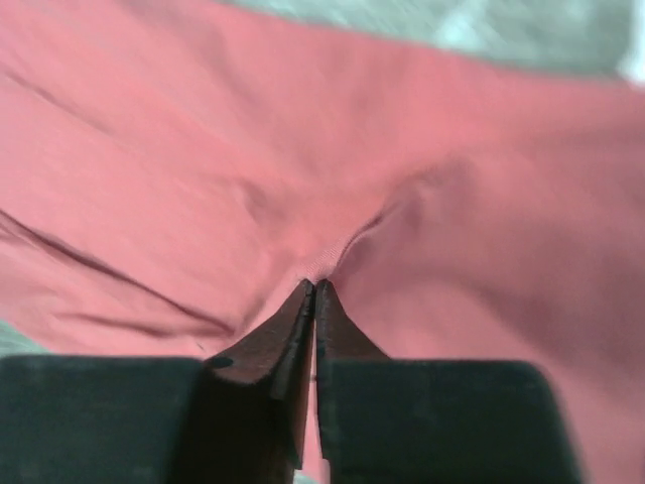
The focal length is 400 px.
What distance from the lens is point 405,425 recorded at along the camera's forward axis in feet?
0.100

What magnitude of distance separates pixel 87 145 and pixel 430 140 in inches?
8.81

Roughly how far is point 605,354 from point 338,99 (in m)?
0.161

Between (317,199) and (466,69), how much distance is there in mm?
90

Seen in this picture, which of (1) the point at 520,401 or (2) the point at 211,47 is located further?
(2) the point at 211,47

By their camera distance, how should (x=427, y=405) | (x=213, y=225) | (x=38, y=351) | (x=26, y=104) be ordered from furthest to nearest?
(x=38, y=351) → (x=26, y=104) → (x=213, y=225) → (x=427, y=405)

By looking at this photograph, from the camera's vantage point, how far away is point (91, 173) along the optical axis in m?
0.267

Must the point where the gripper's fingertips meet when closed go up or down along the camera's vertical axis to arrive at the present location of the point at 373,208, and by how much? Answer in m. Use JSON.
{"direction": "up", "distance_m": 0.034}

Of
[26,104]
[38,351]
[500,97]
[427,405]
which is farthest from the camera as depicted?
[38,351]

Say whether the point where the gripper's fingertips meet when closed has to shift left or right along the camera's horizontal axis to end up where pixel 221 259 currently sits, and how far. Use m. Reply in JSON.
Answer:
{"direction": "left", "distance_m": 0.062}

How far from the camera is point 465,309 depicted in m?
0.193

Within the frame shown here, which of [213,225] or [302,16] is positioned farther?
[213,225]

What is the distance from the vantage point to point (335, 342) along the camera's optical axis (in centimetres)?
8.7

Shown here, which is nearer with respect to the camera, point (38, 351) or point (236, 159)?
point (236, 159)

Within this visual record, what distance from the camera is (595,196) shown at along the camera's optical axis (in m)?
0.157

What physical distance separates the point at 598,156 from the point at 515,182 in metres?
0.031

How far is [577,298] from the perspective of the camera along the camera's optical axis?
169 millimetres

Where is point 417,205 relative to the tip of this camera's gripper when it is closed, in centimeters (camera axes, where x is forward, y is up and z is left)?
(3.8, 3.5, -4.6)

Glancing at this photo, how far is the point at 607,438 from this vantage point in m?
0.172

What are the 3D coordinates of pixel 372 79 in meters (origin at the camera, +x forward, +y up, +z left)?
(0.175, 0.071, -0.019)

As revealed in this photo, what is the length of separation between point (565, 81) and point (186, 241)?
0.218 m

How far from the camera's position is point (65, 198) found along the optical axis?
28.4 centimetres

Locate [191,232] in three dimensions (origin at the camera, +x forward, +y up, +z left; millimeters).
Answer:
(248, 5, 87)

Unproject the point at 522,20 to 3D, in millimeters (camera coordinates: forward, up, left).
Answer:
(156, 87, -76)

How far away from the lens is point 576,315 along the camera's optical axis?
17.1cm

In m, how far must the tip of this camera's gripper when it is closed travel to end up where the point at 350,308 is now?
0.073

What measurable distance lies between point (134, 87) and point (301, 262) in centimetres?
14.1
